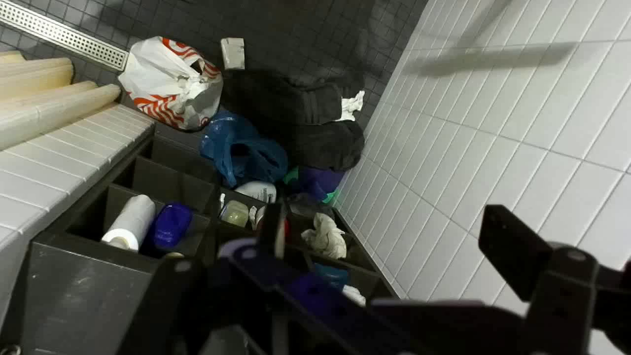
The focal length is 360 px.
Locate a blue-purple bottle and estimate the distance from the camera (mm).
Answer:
[172,225], 835 mm

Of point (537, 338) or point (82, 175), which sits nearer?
point (537, 338)

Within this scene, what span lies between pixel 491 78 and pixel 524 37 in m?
0.12

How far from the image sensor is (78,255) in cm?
54.5

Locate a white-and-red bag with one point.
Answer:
(172, 84)

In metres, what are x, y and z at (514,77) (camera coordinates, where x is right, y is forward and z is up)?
(0.500, 0.909, 0.253)

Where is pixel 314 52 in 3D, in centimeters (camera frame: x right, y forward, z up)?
(-0.5, 150.7, 52.4)

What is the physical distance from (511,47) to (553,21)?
0.11 m

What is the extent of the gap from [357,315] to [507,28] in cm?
115.4

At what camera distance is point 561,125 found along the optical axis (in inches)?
29.02

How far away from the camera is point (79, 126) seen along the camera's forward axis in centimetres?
95.5

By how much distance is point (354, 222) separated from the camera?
4.591 ft

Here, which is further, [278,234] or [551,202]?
[551,202]

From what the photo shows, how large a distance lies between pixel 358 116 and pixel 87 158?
43.74 inches

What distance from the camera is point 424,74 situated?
4.423 feet

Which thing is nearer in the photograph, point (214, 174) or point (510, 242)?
point (510, 242)

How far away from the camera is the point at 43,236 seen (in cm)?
54.4

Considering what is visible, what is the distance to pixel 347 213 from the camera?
1.50 metres

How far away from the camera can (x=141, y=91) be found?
1.27m
